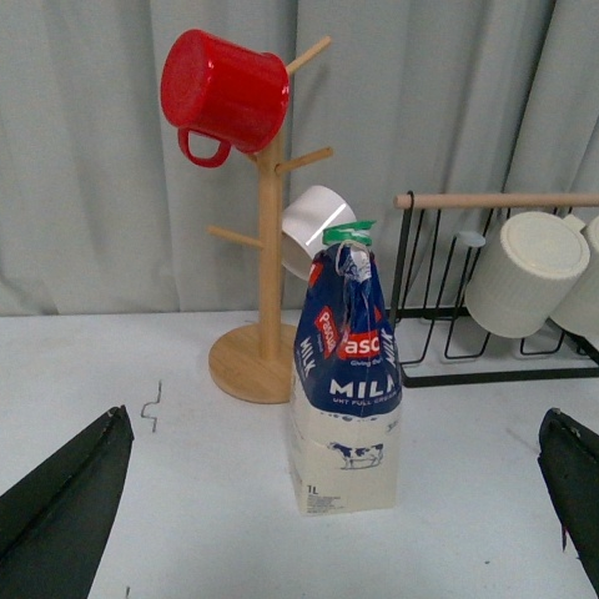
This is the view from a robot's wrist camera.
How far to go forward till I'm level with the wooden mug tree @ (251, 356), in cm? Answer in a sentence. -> Projected onto the approach axis, the distance from the fingertips to the wooden mug tree @ (251, 356) comes to 34.8 centimetres.
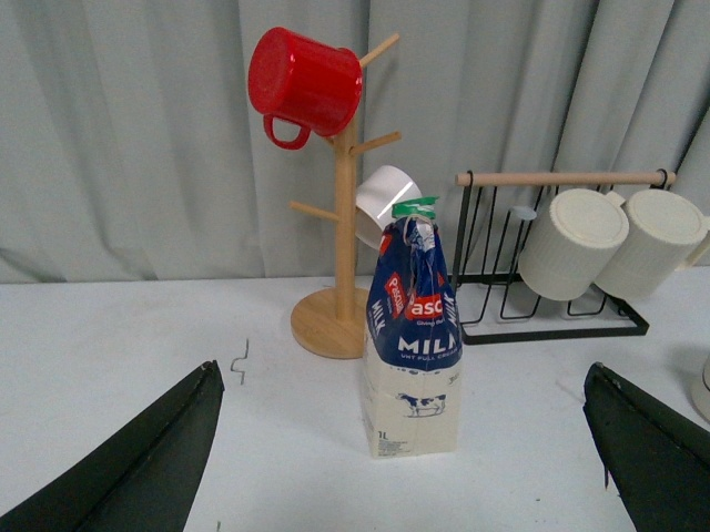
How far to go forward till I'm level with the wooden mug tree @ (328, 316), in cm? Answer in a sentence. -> Projected onto the approach axis, the distance from the fingertips to the wooden mug tree @ (328, 316) comes to 34.9 centimetres.
